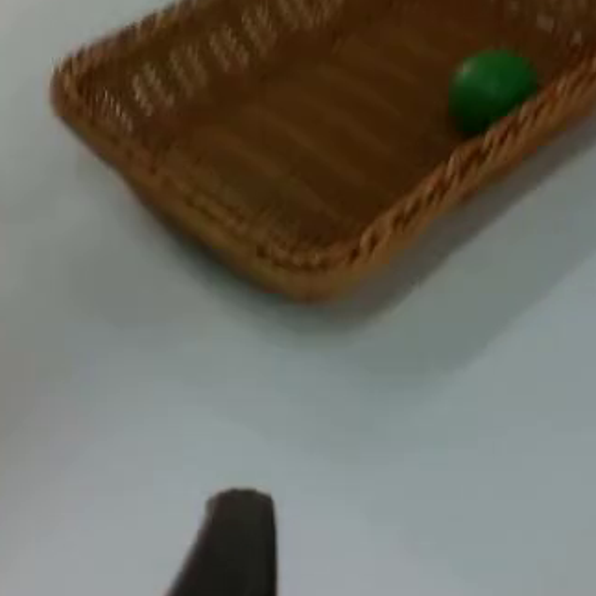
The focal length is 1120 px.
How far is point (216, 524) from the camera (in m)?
0.107
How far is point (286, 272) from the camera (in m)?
0.462
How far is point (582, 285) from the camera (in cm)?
50.8
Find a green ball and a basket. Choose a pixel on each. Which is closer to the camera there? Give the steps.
Green ball: at (493, 82), depth ≈ 53.8 cm
Basket: at (268, 109), depth ≈ 59.4 cm
Depths: 53.8 < 59.4
Closer: green ball
